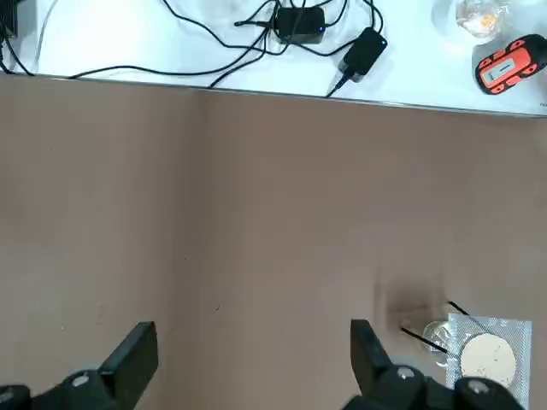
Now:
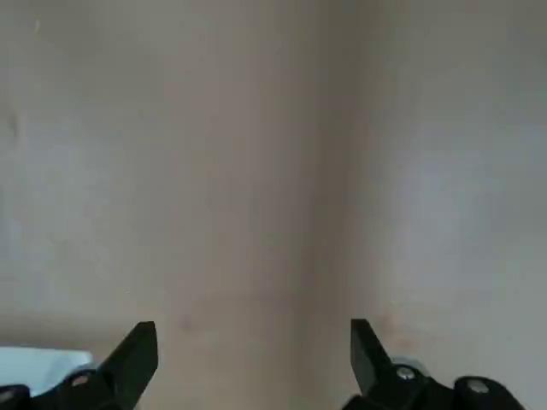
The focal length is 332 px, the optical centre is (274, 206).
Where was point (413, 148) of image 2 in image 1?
[243, 283]
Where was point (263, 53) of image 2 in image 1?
[129, 216]
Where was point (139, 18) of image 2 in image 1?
[43, 193]
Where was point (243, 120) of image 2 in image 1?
[111, 262]
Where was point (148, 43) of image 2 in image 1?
[47, 208]
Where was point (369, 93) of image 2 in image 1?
[207, 243]
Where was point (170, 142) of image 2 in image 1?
[53, 278]
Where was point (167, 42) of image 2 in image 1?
[61, 208]
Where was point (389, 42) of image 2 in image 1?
[219, 209]
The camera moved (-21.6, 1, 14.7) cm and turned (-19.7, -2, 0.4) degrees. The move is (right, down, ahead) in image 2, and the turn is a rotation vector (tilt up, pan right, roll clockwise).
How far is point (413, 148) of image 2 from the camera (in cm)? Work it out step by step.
Match in image 1: (243, 283)
Lens distortion: small
With the camera's turn undone = (243, 283) rotated by (19.7, 2, -0.4) degrees = (255, 167)
Shift in x = 255 − 413 = -158 px
Pixels from centre = 255 − 274 = -19 px
Depth = (focal length × move right − pixels from centre × move ahead) / shift = (332 × (-21.6) − (-19) × 14.7) / (-158) = (-7171.2 − (-279.3)) / (-158) = -6891.9 / (-158) = 43.6 cm
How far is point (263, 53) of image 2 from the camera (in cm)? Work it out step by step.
Match in image 1: (129, 216)
Lens distortion: small
With the camera's turn undone = (129, 216) rotated by (19.7, 2, -0.4) degrees = (136, 100)
Shift in x = 136 − 263 = -127 px
Pixels from centre = 136 − 274 = -138 px
Depth = (focal length × move right − pixels from centre × move ahead) / shift = (332 × (-21.6) − (-138) × 14.7) / (-127) = (-7171.2 − (-2028.6)) / (-127) = -5142.6 / (-127) = 40.5 cm
